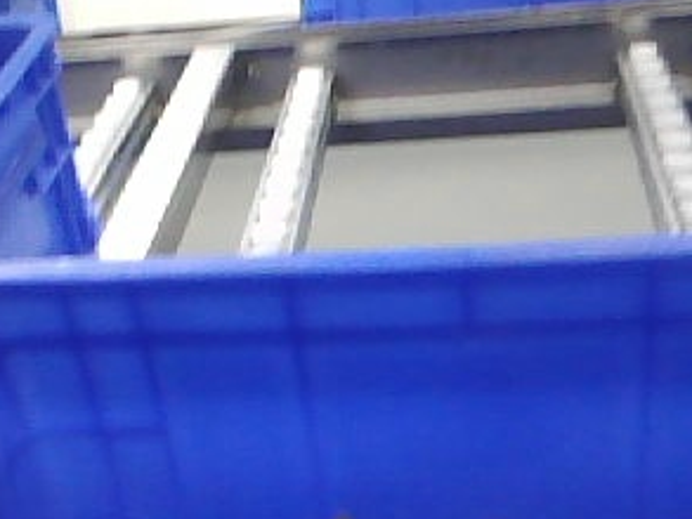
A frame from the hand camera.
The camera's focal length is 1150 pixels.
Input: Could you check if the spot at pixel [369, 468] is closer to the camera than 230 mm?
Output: No
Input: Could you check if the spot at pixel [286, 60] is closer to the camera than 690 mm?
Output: No
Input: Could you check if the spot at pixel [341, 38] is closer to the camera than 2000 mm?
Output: Yes
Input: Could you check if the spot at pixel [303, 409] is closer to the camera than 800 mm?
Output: Yes
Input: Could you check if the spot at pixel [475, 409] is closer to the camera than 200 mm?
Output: No
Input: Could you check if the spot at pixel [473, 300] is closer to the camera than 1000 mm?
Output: Yes
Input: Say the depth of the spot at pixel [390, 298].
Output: Estimated at 445 mm.
